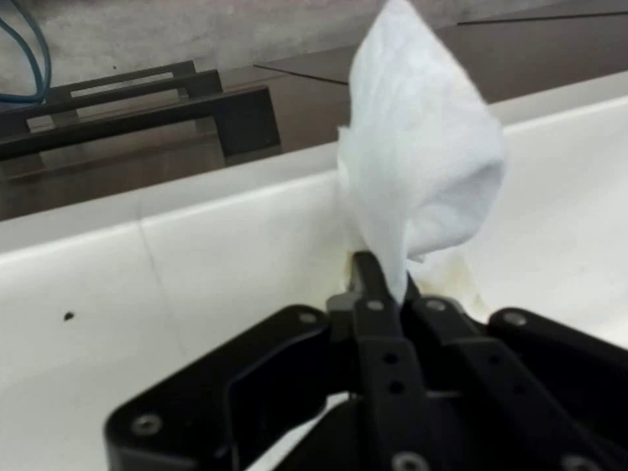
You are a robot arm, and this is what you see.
Tell me the distance between the camera and the paper towel at [421, 144]. Measure in inches.

5.7 inches.

Need the camera-distance difference: pixel [75, 323] minus pixel [341, 318]. Measure in inches.

1.3 inches.

what is distance of pixel [437, 409] to the camera
Measure in inches.

3.6 inches.

